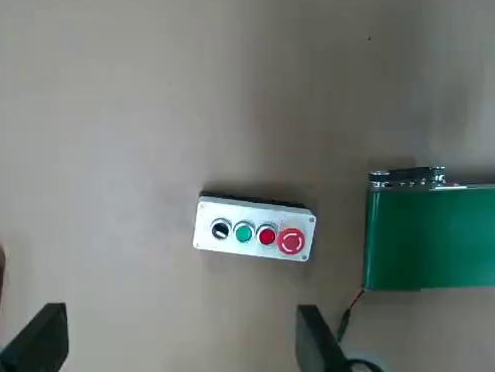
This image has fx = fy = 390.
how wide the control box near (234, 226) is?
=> Close to 7.6 centimeters.
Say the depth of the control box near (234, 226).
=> 55.4 centimeters, roughly.
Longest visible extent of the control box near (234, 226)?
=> It measures roughly 17.0 centimeters.
